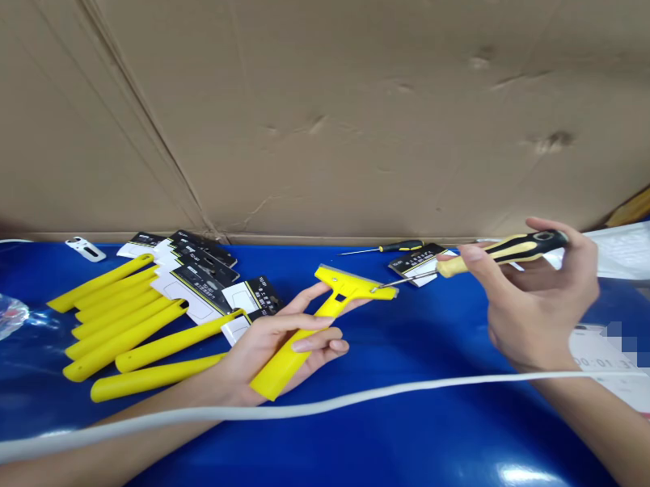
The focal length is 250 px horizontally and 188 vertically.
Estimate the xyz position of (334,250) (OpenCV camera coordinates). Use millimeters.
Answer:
(17, 18, 463)

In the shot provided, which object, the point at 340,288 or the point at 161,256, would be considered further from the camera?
the point at 161,256

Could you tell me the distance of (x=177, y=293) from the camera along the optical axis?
0.34m

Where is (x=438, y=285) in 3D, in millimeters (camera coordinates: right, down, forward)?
(175, 88, 406)

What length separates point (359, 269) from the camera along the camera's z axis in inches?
16.77

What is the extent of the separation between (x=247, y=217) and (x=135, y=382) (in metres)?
0.30

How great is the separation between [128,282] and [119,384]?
178 millimetres

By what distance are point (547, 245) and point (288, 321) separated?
0.24 m

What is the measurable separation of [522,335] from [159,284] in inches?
16.02

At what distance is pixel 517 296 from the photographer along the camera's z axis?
0.22 m

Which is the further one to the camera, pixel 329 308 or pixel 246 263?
pixel 246 263

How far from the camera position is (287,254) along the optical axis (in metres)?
0.45

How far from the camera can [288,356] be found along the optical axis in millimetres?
233

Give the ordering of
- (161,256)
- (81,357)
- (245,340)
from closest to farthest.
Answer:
(245,340) < (81,357) < (161,256)

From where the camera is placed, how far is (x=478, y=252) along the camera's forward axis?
0.23 m

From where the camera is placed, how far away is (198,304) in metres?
0.34

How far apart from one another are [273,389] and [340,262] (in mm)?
260

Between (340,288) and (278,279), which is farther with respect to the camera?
(278,279)

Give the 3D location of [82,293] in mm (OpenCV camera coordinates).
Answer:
(-352, 97, 349)

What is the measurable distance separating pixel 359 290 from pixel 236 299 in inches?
6.76

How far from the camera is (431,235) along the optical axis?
46.3 centimetres

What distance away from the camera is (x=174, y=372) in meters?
0.26

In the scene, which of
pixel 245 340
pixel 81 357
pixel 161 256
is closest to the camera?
pixel 245 340
